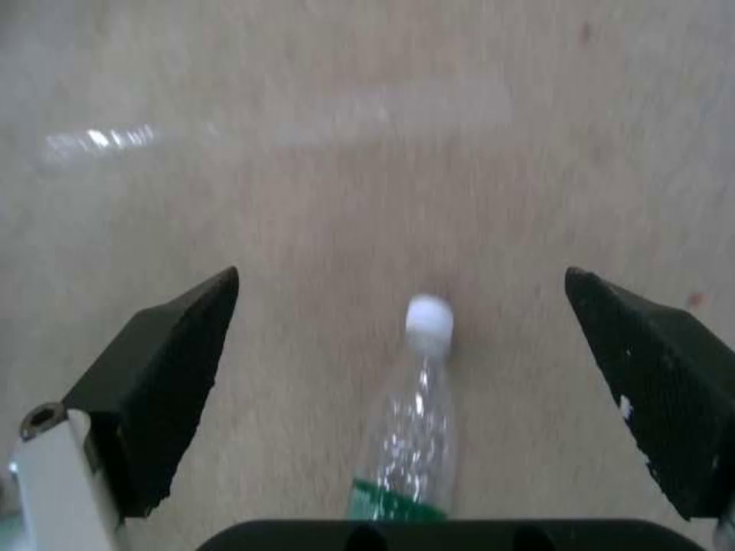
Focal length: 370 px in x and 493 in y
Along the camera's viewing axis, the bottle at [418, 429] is 0.232 m out.
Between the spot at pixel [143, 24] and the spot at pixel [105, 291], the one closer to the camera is the spot at pixel [105, 291].
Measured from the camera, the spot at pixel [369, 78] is 0.328 m away.
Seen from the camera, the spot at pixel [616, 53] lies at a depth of 0.282 m.
